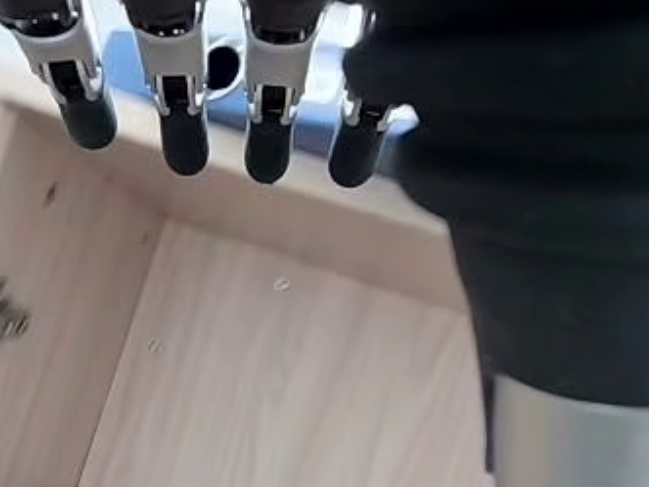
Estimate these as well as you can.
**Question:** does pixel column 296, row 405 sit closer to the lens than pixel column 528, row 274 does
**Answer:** No.

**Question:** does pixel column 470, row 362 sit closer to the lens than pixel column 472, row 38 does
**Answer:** No.

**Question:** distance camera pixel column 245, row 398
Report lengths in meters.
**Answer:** 0.596 metres.

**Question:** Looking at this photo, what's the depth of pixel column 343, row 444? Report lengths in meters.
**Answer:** 0.595 metres.

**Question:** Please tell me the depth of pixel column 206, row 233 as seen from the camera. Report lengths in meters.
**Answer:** 0.607 metres.

